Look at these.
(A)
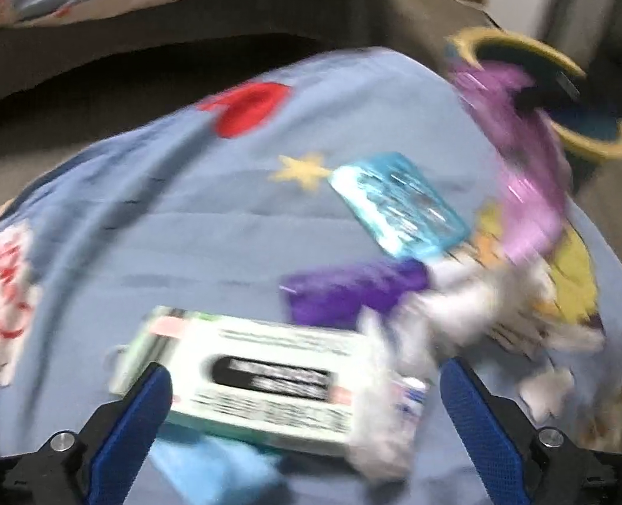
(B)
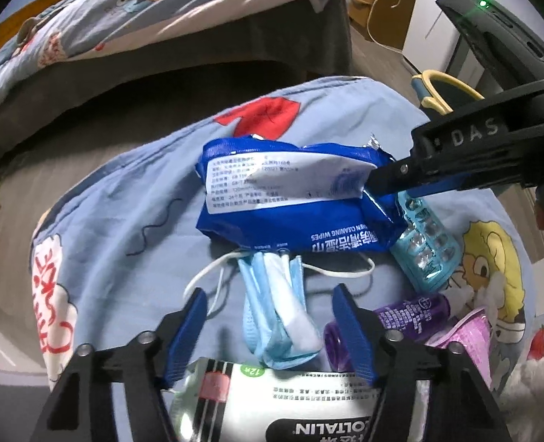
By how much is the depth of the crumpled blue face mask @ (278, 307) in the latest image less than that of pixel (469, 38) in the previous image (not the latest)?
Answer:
26.1 cm
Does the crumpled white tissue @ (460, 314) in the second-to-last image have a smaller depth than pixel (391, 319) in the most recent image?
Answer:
no
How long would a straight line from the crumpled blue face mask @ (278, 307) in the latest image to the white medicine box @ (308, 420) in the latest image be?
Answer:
approximately 6.7 cm
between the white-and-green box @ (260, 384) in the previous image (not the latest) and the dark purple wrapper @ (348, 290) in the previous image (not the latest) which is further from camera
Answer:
the dark purple wrapper
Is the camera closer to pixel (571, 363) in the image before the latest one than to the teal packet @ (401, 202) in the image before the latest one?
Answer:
yes
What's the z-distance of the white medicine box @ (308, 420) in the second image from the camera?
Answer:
approximately 8.6 cm
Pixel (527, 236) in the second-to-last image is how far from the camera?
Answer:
approximately 14.9 cm
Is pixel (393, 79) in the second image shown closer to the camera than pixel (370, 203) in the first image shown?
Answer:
no
